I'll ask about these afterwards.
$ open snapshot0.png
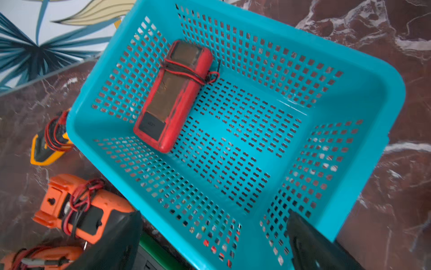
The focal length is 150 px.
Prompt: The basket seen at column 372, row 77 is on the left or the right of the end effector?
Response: That's right.

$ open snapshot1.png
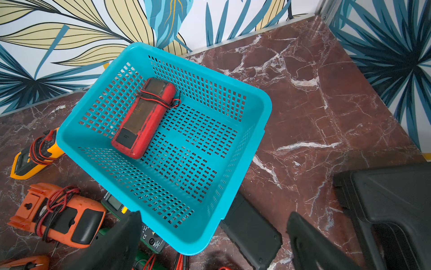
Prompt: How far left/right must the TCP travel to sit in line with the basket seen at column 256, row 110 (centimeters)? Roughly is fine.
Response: Roughly 8 centimetres right for the basket seen at column 256, row 110.

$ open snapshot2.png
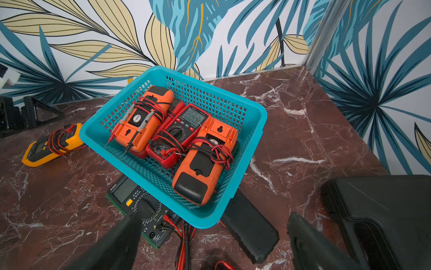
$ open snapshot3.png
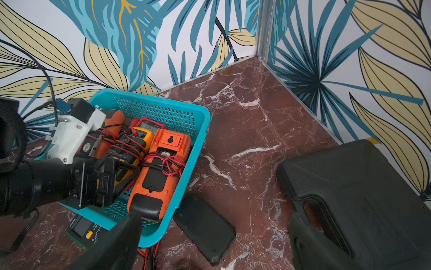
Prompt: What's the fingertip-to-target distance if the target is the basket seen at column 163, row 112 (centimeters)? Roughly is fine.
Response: About 35 centimetres from the basket seen at column 163, row 112.

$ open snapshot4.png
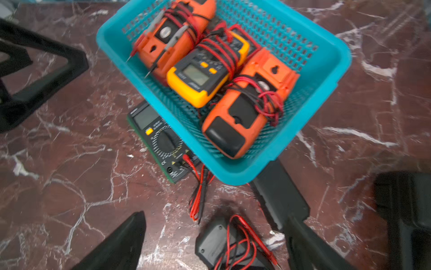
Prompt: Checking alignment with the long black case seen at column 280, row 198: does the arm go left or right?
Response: Confirmed: right.

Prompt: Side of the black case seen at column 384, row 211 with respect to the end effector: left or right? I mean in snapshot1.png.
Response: Confirmed: right.

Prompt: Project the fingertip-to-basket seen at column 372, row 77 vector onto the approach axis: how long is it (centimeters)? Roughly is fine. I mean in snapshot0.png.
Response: The basket seen at column 372, row 77: 10 centimetres.

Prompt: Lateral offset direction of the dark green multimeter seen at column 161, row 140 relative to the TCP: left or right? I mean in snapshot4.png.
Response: Should be left.

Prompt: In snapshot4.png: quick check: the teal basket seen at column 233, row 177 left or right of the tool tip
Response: My answer: right.

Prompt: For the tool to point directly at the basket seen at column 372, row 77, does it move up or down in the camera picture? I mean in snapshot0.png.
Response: Needs to go up.

